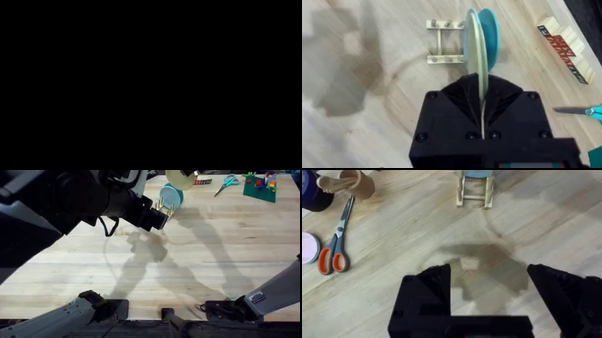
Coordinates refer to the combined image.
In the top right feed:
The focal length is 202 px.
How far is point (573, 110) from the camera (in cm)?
48.9
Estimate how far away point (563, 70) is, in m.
0.483
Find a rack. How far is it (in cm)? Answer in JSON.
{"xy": [446, 41], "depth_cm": 41.2}
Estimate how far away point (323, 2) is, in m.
0.357
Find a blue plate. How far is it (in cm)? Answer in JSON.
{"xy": [489, 32], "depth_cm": 33.9}
